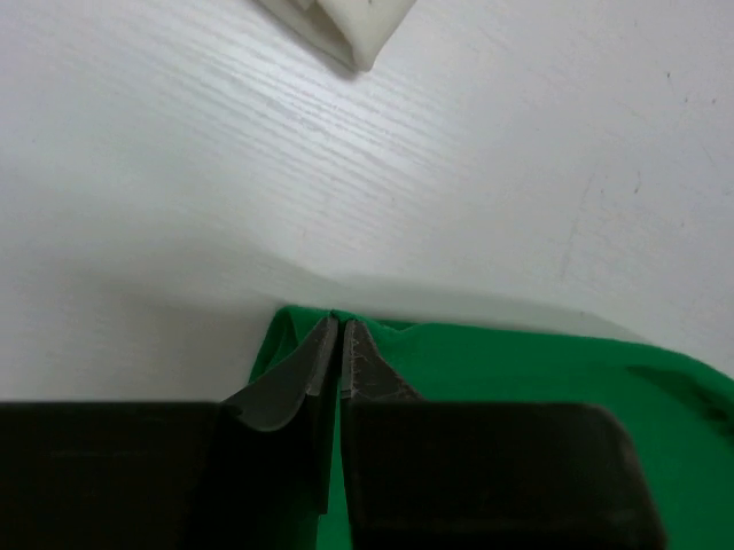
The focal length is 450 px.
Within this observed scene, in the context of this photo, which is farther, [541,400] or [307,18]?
[541,400]

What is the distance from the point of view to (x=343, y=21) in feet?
0.519

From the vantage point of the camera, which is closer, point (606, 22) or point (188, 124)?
point (188, 124)

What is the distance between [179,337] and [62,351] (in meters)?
0.044

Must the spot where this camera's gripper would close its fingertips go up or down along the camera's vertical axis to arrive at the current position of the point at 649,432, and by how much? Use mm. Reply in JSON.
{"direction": "down", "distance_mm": 84}

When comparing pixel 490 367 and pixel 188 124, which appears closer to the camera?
pixel 188 124

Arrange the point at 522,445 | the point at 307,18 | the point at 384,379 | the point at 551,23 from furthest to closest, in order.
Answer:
the point at 551,23, the point at 307,18, the point at 384,379, the point at 522,445

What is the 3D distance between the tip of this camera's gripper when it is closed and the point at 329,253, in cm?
5.8

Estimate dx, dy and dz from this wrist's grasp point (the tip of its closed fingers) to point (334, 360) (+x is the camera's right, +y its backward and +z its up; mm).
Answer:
(-1, 26, -5)

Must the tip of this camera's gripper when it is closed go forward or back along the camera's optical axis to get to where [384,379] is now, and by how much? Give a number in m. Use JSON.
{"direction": "back", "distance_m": 0.057}

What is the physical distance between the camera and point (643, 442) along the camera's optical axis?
0.966ft

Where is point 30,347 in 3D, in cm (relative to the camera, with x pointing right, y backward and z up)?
(-12.7, -17.2, -2.6)

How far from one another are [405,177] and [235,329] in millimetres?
100

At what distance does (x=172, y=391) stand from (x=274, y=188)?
0.097 m

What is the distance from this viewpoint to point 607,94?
224 millimetres

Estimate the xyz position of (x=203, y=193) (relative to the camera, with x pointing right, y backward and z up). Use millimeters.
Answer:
(-62, -179, 34)

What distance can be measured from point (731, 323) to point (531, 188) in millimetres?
185

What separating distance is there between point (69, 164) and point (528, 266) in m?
0.208

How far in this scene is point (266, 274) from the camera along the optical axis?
0.193 m

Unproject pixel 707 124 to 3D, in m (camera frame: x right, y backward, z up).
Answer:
(0.194, -0.248, 0.086)

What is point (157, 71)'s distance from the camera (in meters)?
0.165

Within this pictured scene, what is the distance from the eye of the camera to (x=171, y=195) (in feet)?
0.576

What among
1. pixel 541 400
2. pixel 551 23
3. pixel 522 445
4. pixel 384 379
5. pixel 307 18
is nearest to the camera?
pixel 522 445

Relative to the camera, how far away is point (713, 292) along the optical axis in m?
0.278

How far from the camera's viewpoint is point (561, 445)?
3.2 cm

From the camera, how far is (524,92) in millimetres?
211

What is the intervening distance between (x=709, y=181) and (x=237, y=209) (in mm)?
264
